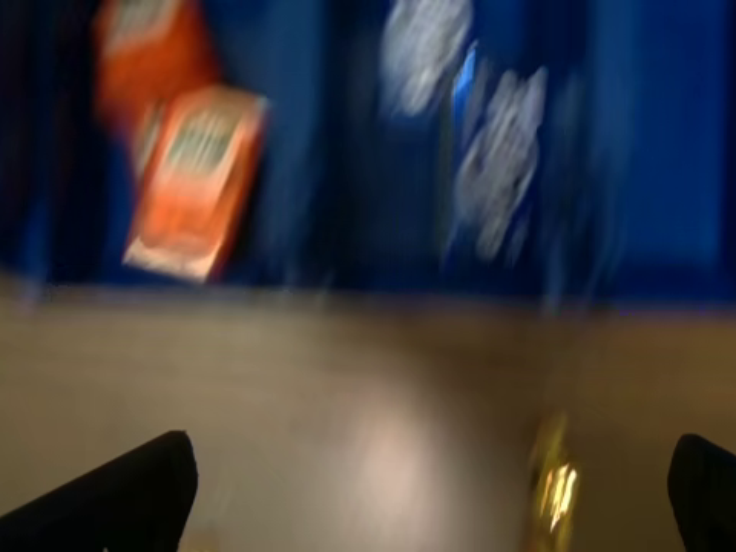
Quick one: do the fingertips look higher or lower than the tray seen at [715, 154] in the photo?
The fingertips are lower in the photo.

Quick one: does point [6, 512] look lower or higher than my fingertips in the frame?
Point [6, 512] is lower in the frame.

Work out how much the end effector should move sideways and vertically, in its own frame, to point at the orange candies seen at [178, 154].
You'd move 10.1 cm to the left and 2.6 cm up.

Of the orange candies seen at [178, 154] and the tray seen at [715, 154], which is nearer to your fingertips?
The closer one is the orange candies.

